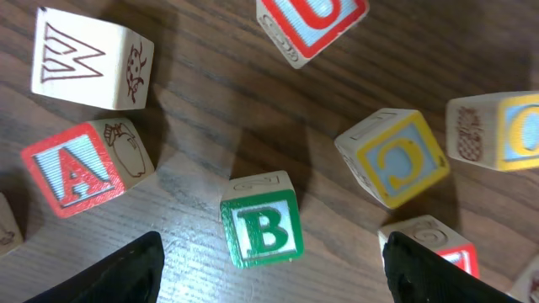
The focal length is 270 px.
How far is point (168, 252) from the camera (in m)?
0.141
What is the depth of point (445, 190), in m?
0.142
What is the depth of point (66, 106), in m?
0.126
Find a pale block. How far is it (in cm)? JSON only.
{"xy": [388, 147], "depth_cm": 10.5}
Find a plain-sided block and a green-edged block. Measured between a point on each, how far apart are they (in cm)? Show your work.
Plain-sided block: pixel (93, 55), depth ≈ 9.3 cm
Green-edged block: pixel (261, 215), depth ≈ 10.6 cm
Gap across the image ≈ 8.2 cm
Depth gap = 10.6 - 9.3 = 1.3 cm
Total distance = √(gap across the image² + depth gap²) = √(8.2² + 1.3²) = 8.3 cm
